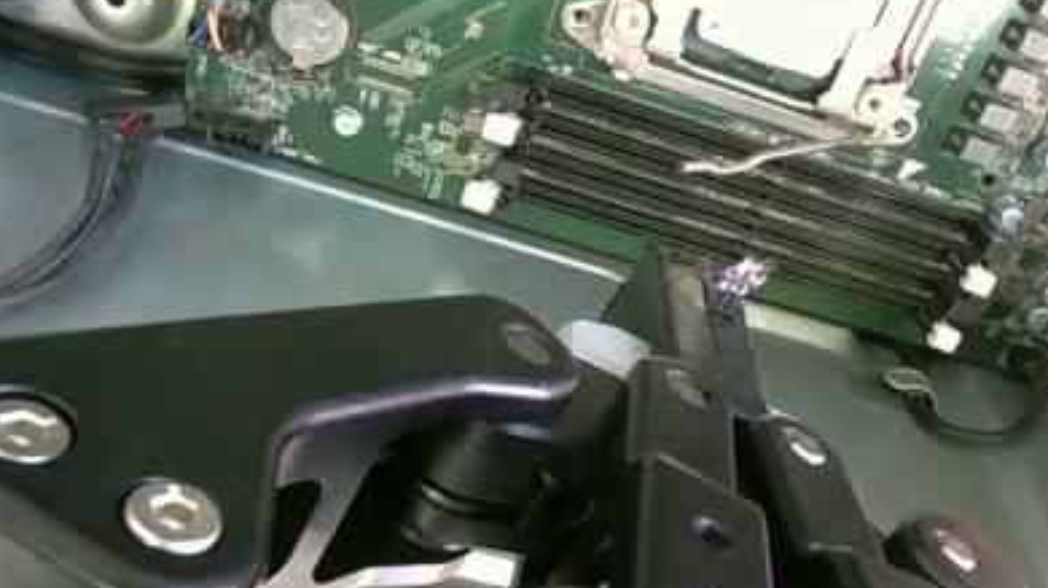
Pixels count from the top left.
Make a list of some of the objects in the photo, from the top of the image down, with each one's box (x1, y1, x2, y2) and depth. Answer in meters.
black RAM slot: [537, 75, 981, 236], 0.295 m
black RAM slot: [535, 110, 975, 263], 0.304 m
black RAM slot: [521, 140, 954, 285], 0.314 m
black RAM slot: [524, 164, 935, 314], 0.303 m

